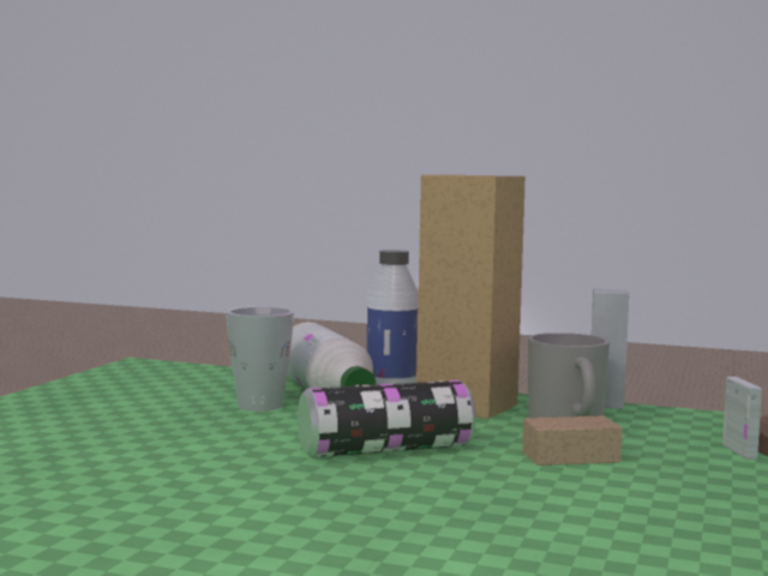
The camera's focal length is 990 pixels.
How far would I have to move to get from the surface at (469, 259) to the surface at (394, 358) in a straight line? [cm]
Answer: 15.1 centimeters
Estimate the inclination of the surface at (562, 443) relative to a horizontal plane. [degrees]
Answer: 90 degrees
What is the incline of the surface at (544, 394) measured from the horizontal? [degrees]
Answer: 88 degrees
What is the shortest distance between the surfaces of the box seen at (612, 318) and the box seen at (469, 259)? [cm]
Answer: 6.8 centimeters
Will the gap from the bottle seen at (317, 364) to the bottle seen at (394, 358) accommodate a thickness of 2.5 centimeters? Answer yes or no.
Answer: No
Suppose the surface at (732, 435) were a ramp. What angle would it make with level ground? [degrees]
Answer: 90 degrees
